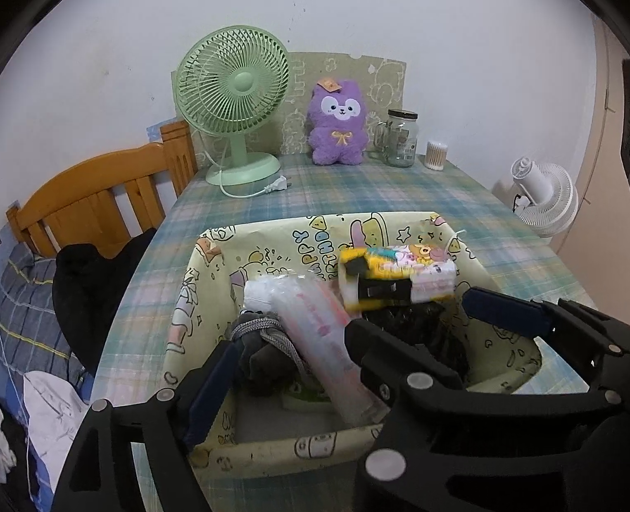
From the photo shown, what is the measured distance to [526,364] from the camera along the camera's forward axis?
0.095 metres

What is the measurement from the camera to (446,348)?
0.140 m

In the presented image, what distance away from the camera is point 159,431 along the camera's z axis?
49 millimetres

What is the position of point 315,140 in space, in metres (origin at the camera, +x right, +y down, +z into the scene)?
(0.000, -0.266, 0.544)

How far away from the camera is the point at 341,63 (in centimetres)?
49.7

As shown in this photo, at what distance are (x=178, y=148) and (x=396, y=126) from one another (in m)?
0.527

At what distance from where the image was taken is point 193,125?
1.174 ft

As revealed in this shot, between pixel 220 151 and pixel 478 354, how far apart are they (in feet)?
2.194

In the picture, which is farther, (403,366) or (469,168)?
(469,168)

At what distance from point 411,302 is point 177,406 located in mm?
141

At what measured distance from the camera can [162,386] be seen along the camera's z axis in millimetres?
87

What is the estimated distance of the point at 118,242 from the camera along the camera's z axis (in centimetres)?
66.5

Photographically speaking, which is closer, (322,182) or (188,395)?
(188,395)

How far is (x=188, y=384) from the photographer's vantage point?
7.2cm

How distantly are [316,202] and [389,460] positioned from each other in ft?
1.318

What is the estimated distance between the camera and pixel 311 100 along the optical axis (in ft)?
1.729

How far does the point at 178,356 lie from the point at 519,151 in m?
1.103

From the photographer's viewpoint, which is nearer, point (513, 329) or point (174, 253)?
point (513, 329)

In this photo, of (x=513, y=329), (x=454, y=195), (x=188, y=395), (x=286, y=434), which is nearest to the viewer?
(x=188, y=395)

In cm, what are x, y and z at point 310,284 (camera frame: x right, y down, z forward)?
(-0.3, 2.0, 18.0)

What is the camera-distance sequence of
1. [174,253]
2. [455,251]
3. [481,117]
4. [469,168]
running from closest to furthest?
[455,251] < [174,253] < [481,117] < [469,168]

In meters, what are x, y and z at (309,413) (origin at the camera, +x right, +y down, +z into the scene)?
(-0.004, 0.114, 0.160)

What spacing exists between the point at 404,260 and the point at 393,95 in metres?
0.613
